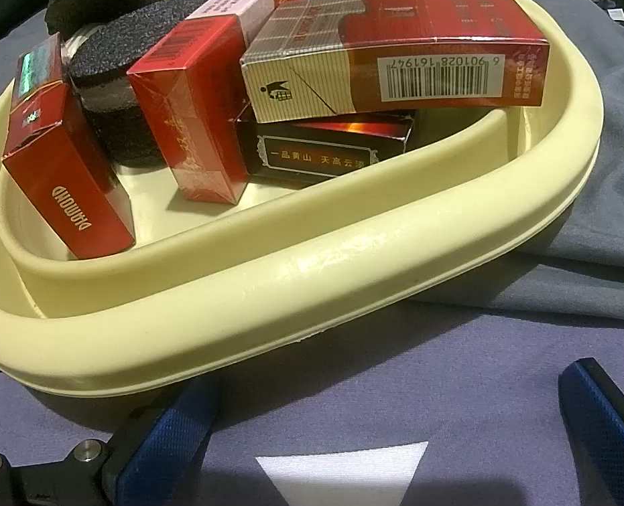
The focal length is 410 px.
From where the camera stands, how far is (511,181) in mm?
92

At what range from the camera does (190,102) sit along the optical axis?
0.398ft

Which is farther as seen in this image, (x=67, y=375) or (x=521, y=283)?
(x=521, y=283)

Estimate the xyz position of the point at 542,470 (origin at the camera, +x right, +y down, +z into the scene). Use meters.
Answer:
(0.067, 0.067, 0.100)

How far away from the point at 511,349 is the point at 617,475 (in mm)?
60

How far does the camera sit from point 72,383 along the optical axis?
0.081 metres

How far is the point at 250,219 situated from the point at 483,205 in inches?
2.22

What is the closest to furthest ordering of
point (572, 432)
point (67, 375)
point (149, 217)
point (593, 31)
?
point (67, 375) → point (572, 432) → point (149, 217) → point (593, 31)

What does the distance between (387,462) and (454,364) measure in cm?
3.8

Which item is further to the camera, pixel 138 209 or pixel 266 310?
pixel 138 209

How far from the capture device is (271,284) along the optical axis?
0.083 m

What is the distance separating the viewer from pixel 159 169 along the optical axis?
0.171 metres

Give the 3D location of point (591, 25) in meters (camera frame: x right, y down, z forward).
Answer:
(0.201, -0.176, 0.229)

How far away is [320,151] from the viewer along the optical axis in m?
0.139

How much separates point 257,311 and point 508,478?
0.089 metres

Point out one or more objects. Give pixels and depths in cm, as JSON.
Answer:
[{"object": "purple bedsheet", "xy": [488, 377], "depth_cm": 12.0}, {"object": "white paper triangle", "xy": [347, 497], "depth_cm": 10.5}]

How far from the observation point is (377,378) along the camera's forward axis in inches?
4.89

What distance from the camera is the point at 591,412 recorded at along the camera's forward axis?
0.288 feet
